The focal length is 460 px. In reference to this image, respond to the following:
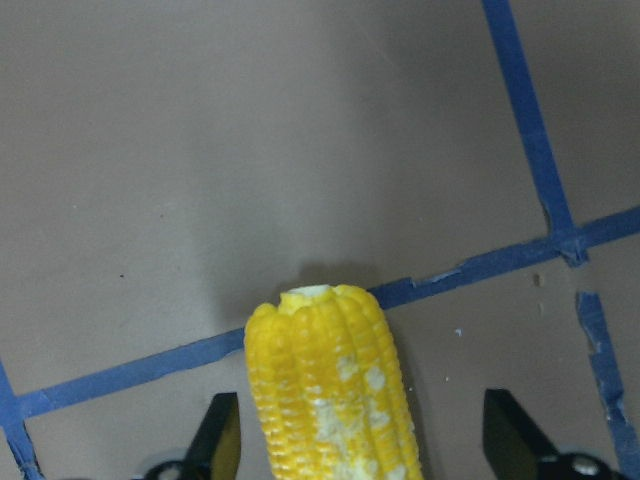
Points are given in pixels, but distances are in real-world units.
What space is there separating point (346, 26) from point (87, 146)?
11.2cm

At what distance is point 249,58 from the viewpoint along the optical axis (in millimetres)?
179

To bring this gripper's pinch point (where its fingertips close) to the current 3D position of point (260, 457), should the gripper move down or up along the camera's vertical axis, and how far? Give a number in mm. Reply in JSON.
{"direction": "down", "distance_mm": 31}

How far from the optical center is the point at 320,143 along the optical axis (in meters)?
0.181

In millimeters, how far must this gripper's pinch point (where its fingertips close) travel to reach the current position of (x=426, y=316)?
46

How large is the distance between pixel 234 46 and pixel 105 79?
5.2cm

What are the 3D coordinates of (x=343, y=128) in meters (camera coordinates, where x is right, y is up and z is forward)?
(0.008, 0.044, 0.180)

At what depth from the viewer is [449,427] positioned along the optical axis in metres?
0.187

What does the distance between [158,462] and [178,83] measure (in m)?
0.154

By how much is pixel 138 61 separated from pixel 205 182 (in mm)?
53

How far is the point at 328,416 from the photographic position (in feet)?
0.457

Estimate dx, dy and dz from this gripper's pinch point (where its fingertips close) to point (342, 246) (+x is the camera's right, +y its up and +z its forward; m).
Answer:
(-0.005, 0.056, 0.023)

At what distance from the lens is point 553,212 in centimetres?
18.0

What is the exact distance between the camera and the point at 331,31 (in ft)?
0.583

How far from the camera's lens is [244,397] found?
0.188m

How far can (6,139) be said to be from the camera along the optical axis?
0.184 m

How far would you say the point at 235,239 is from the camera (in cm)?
18.4

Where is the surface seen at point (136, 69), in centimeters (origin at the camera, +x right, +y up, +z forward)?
(-7.3, 6.7, 18.1)

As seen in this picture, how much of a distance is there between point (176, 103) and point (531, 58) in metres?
0.137

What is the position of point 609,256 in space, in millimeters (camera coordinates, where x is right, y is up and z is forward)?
(112, -6, 180)

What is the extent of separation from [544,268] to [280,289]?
0.104 m

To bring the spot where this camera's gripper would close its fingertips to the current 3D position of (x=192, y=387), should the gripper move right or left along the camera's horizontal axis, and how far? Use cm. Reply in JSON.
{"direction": "left", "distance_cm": 6.5}
